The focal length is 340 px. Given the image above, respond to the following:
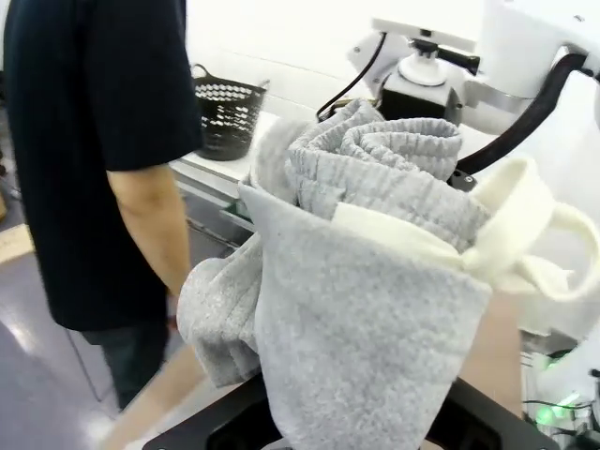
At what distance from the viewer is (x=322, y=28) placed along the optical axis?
4.591 ft

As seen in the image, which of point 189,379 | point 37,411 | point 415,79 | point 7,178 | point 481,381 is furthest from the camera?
point 7,178

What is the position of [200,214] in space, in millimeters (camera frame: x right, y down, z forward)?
(-562, -85, 1900)

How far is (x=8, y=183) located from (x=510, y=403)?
3.001 metres

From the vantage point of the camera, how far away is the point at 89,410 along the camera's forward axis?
1020 millimetres

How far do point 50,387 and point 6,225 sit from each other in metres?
1.203

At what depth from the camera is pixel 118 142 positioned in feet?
0.936

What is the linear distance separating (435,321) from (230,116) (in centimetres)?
87.9

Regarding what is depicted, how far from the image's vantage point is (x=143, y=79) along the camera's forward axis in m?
0.263

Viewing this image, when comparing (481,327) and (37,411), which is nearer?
(481,327)

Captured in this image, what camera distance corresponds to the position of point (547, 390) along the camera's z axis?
0.607 meters

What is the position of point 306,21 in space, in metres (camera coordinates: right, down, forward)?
(0.039, -0.988, 1.407)

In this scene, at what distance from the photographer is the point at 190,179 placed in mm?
1916

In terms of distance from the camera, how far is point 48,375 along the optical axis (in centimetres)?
105.9

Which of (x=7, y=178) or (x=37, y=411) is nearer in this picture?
(x=37, y=411)

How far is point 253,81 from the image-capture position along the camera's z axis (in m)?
1.672

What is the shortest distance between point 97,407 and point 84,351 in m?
0.280

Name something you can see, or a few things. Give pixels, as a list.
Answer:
- white drawstring [526, 244]
- grey cloth [366, 310]
